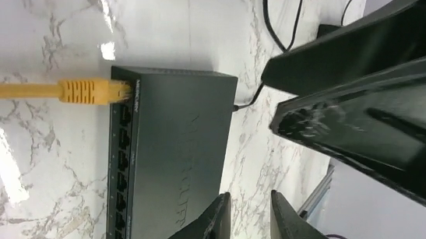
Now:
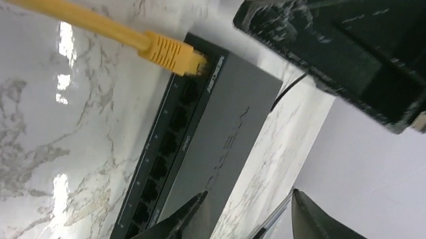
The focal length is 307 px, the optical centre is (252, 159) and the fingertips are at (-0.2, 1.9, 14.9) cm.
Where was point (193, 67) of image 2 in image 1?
[115, 95]
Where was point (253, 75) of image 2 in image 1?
[187, 84]
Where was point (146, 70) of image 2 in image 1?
[79, 107]
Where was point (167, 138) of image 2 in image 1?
[121, 156]
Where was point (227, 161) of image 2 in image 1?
[196, 162]
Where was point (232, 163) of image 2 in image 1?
[204, 162]
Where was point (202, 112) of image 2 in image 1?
[137, 130]
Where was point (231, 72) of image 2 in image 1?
[150, 90]
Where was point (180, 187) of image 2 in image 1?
[144, 194]
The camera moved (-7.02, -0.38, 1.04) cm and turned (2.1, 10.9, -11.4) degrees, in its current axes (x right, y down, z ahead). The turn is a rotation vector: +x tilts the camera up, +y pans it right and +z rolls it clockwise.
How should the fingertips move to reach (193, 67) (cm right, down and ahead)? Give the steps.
Same point in image 1: (115, 95)
Lens distortion: small
Without the rotation = (115, 95) rotated by (-2.1, -10.9, 11.4) degrees = (56, 66)
Parallax in x = 56 - 193 = -137 px
Pixels from centre = 56 - 252 = -196 px
Depth = (focal length * move right - pixels from centre * move ahead) / parallax = (307 * (-7.02) - (-196) * 1.04) / (-137) = (-2155.14 - (-203.84)) / (-137) = -1951.3 / (-137) = 14.2 cm
Right of the camera = (x - centre x) * depth / focal length = (193 - 252) * 14.2 / 307 = -2.7 cm
Down from the camera = (y - centre y) * depth / focal length = (67 - 159) * 14.2 / 307 = -4.3 cm
Offset = (right, down, depth) - fingertips = (-2.7, -4.3, 14.2) - (-0.2, 1.9, 14.9) = (-2.5, -6.2, -0.7) cm
Is that point where the fingertips would close? no
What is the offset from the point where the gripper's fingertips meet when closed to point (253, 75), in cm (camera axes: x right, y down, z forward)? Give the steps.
Same point in image 1: (187, 84)
Lens distortion: small
Without the rotation = (187, 84) rotated by (-2.1, -10.9, 11.4) degrees = (140, 74)
Parallax in x = 140 - 253 = -113 px
Pixels from centre = 140 - 252 = -112 px
Depth = (focal length * move right - pixels from centre * move ahead) / parallax = (307 * (-7.02) - (-112) * 1.04) / (-113) = (-2155.14 - (-116.48)) / (-113) = -2038.66 / (-113) = 18.0 cm
Right of the camera = (x - centre x) * depth / focal length = (253 - 252) * 18.0 / 307 = 0.1 cm
Down from the camera = (y - centre y) * depth / focal length = (75 - 159) * 18.0 / 307 = -4.9 cm
Offset = (right, down, depth) - fingertips = (0.1, -4.9, 18.0) - (-0.2, 1.9, 14.9) = (0.3, -6.8, 3.1) cm
Is that point where the fingertips would close? no
